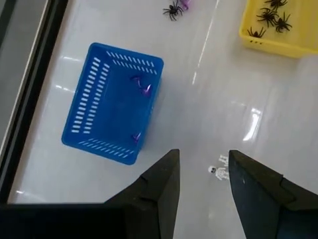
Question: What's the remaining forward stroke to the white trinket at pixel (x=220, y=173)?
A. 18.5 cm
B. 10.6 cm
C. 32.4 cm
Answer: A. 18.5 cm

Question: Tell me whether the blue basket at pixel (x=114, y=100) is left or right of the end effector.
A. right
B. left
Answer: B. left

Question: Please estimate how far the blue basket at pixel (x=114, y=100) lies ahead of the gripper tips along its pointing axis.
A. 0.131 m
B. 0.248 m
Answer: B. 0.248 m

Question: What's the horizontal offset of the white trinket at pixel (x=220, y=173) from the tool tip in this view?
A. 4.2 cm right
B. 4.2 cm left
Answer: A. 4.2 cm right

